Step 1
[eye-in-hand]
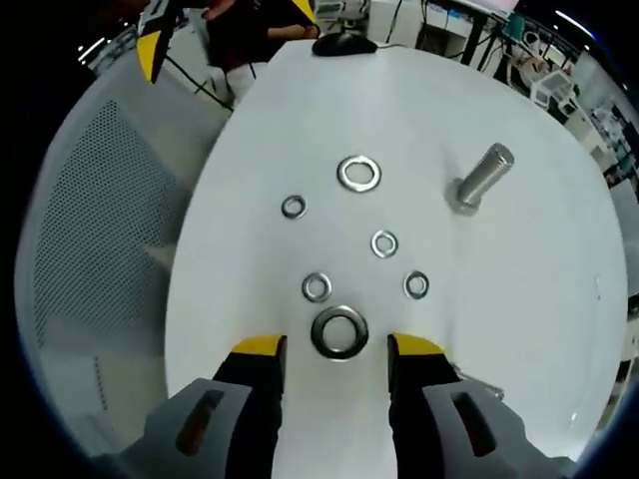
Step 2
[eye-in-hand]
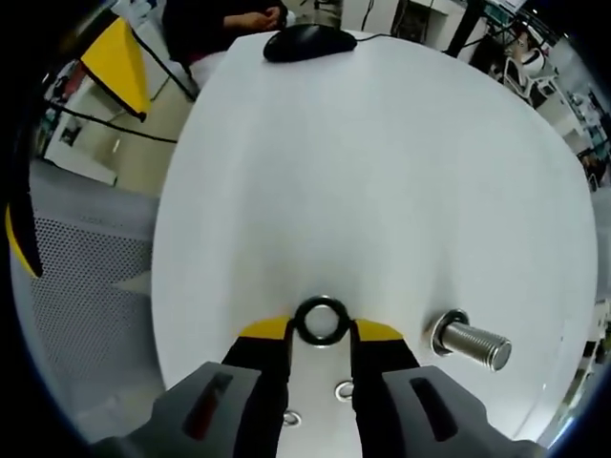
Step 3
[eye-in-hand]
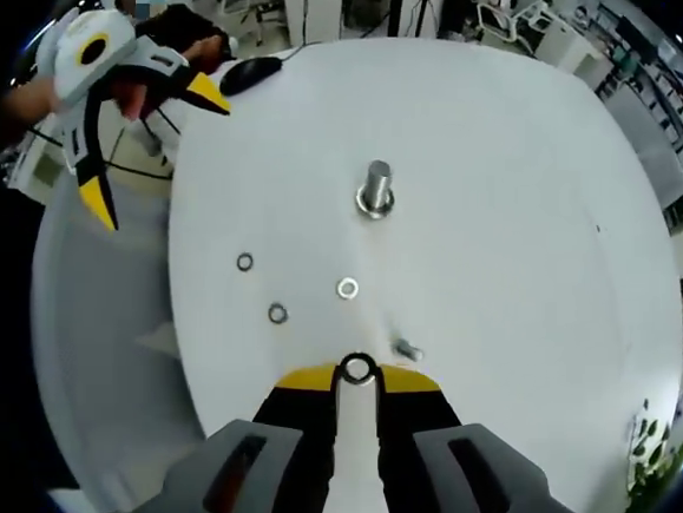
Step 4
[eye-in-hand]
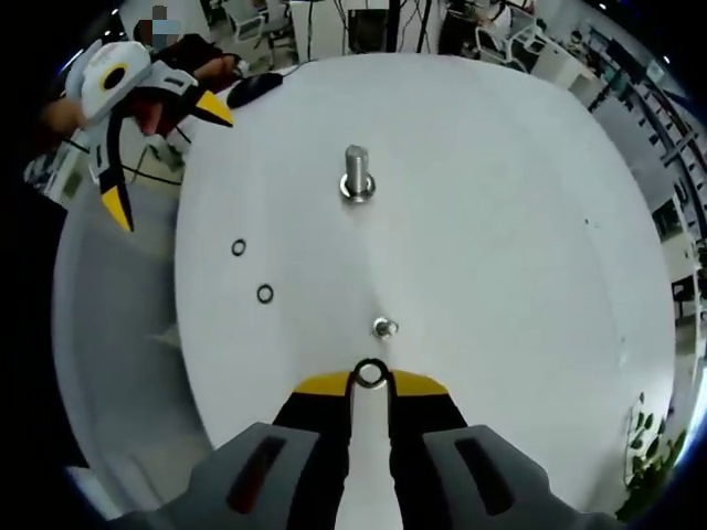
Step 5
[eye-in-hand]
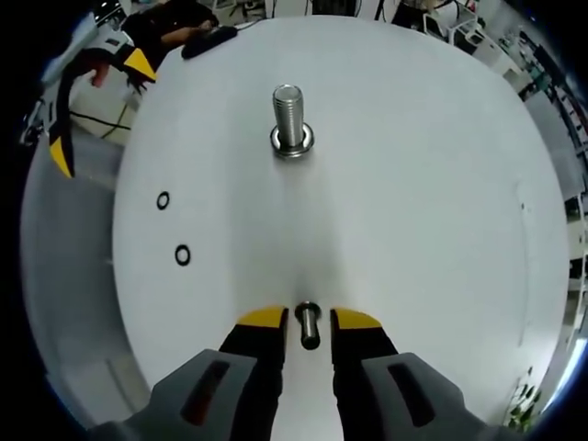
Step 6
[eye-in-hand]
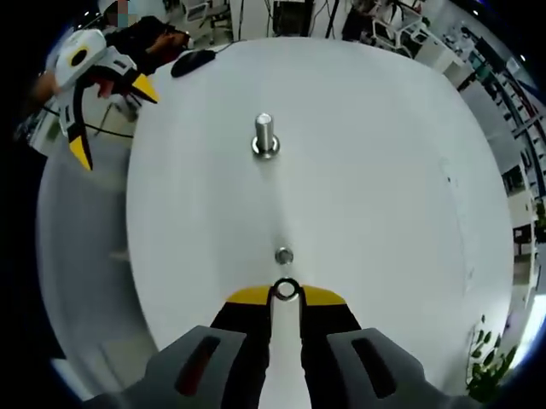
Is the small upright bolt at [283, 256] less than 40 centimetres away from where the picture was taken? yes
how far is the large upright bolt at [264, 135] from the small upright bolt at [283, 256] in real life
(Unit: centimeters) 13.6
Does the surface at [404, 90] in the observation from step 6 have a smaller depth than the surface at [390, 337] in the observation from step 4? no
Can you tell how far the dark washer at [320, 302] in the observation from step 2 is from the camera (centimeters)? 12.1
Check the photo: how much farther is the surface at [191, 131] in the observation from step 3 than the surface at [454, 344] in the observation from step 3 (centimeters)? 8.6
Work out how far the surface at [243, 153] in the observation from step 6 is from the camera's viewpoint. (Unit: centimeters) 23.0
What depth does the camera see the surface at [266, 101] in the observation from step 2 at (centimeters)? 15.1
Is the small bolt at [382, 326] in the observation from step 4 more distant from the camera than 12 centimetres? yes
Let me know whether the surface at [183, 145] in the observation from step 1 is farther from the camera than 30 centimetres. no
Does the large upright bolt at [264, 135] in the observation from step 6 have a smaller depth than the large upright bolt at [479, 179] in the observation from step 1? no
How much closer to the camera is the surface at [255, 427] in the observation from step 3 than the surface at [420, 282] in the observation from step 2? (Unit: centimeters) 6.8
